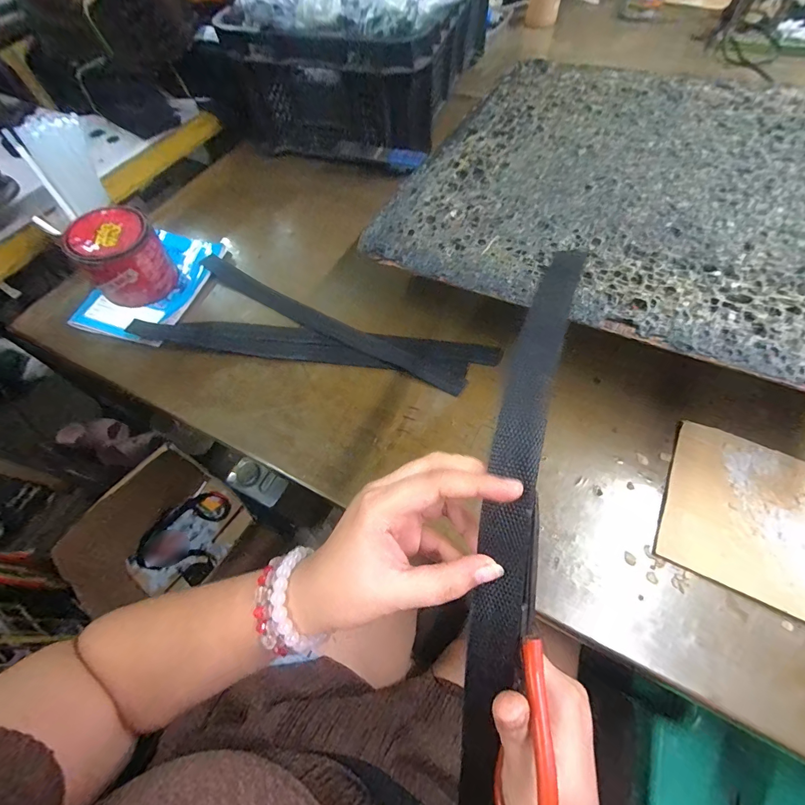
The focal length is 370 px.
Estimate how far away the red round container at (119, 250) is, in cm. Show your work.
Edge pixels: (84, 214), (164, 299)
True size ≈ 16.6 cm
Size in the image = √((164 − 84)² + (299 − 214)²) = 117 px
Distance = focal length × true size / size in the image = 370 × 16.6 / 117 = 52.5 cm
